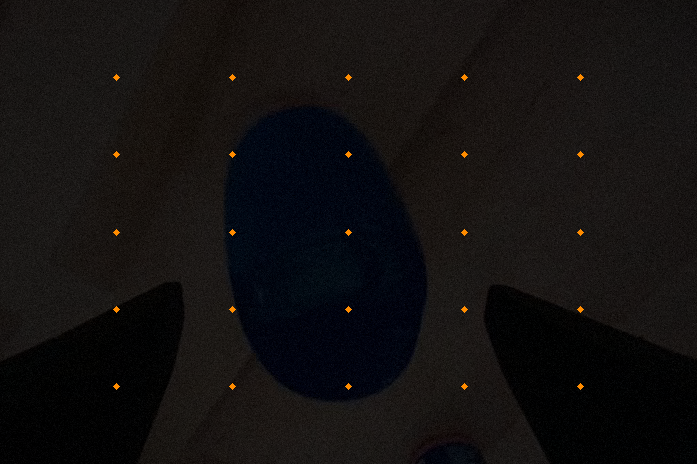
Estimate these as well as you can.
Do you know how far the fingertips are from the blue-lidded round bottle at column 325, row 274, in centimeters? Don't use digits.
three centimetres
